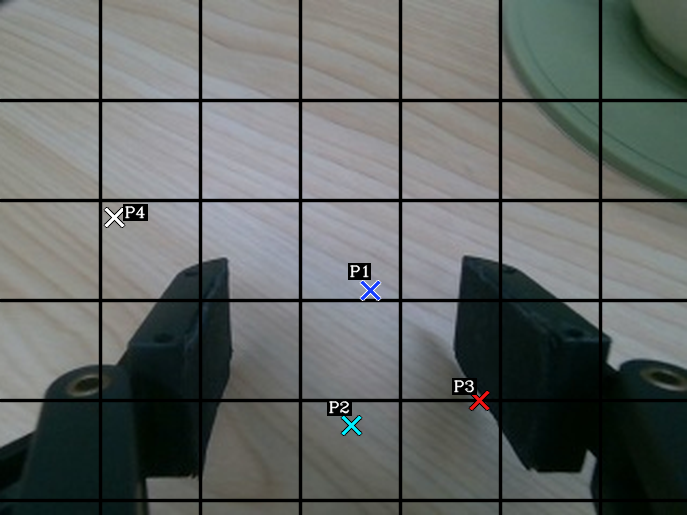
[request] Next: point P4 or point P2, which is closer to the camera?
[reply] point P2
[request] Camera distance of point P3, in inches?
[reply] 4.3 in
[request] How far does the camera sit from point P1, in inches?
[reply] 4.8 in
